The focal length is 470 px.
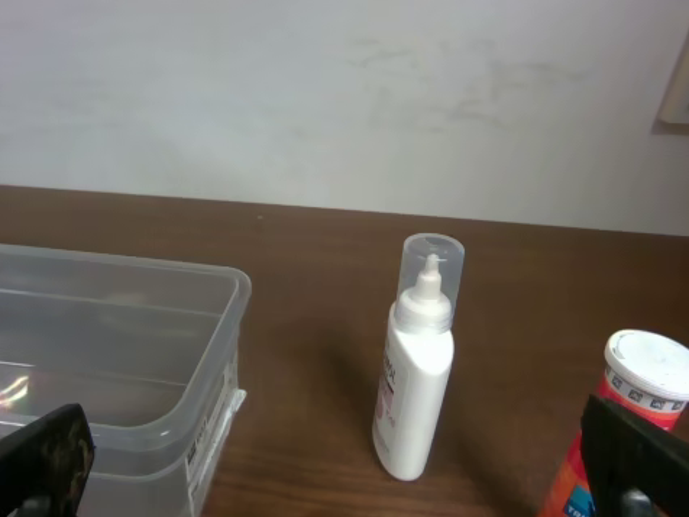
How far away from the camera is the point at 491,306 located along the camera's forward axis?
1.489ft

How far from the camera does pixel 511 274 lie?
1.676 feet

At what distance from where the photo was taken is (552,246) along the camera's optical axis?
0.579m

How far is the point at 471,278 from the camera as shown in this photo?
0.498m

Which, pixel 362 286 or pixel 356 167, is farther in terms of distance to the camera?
pixel 356 167

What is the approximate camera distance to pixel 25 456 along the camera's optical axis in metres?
0.067

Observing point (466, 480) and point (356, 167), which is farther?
point (356, 167)

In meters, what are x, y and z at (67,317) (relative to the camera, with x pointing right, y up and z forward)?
(-0.188, -0.040, 0.307)

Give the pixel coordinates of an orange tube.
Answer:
[572, 481]

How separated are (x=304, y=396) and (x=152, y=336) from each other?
113 millimetres

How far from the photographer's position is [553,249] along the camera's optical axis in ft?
1.875

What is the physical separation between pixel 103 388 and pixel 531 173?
53.1cm

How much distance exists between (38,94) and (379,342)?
0.537 m

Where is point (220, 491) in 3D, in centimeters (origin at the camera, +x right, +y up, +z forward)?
(-7.1, -13.3, 26.3)

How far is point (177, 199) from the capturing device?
0.626m

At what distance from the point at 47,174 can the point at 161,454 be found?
23.15 inches

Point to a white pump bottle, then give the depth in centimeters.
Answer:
(416, 367), 23.6 centimeters

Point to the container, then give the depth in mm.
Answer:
[200,312], 294 mm

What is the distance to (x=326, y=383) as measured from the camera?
1.135ft

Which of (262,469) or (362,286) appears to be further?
(362,286)
